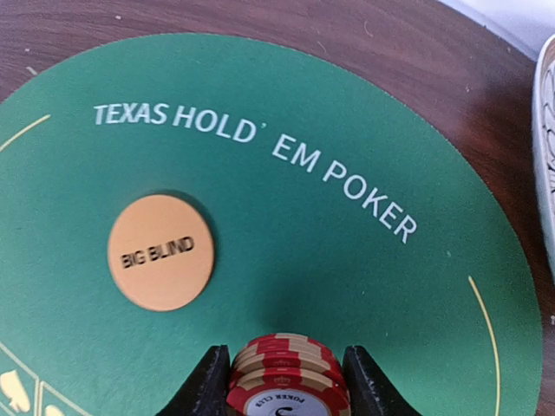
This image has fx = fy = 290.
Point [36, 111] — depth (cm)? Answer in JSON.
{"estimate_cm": 12.6}
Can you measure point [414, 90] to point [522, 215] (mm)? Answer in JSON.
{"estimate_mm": 91}
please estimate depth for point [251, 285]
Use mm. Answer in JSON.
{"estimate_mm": 117}
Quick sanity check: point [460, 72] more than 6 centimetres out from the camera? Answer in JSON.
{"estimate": true}
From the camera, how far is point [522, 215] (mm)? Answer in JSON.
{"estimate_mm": 123}
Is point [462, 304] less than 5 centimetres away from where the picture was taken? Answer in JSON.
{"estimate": false}
